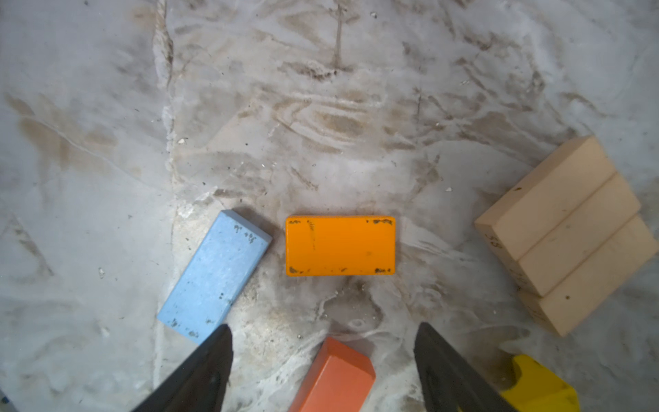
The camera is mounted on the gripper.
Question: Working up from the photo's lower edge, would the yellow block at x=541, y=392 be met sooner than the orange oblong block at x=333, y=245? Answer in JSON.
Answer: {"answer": "yes"}

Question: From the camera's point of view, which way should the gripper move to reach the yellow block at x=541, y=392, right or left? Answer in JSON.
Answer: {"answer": "right"}

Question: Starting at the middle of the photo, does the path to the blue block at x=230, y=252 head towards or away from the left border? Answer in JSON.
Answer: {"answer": "towards"}

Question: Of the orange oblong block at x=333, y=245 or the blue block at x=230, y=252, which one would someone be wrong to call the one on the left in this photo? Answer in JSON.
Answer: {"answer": "the orange oblong block"}

